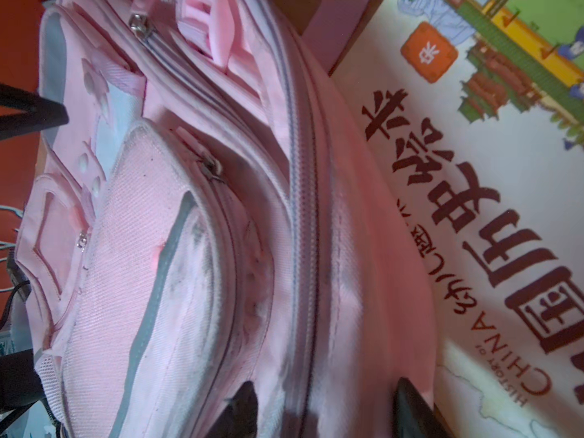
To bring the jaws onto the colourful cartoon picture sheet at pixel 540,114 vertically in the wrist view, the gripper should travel 8.0 cm up.
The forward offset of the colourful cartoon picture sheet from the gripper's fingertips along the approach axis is 4.1 cm.
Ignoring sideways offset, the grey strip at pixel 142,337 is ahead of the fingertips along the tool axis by 4.1 cm.
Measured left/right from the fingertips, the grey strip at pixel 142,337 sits 9.1 cm to the left.
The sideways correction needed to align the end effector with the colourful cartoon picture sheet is 7.6 cm to the right.
